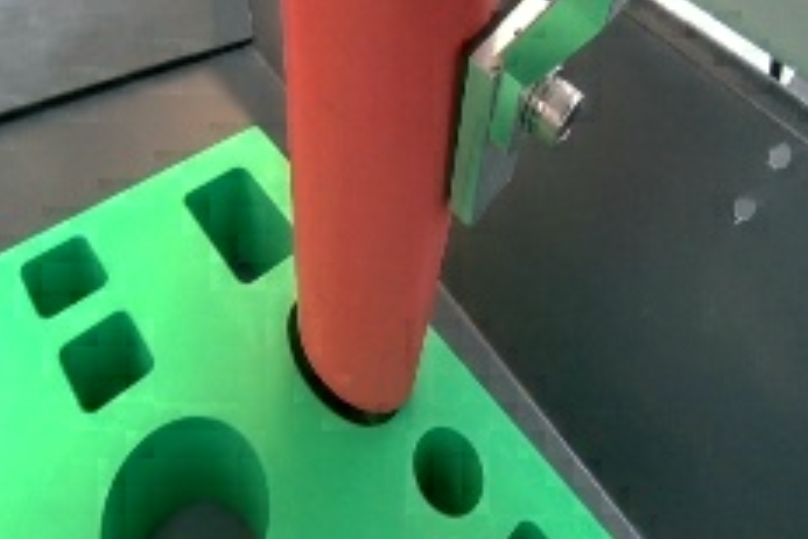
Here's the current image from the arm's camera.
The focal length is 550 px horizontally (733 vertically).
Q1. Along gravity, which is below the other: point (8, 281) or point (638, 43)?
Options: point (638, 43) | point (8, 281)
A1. point (8, 281)

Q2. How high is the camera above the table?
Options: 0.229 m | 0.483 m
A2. 0.229 m

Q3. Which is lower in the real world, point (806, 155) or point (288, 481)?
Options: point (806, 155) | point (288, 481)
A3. point (288, 481)

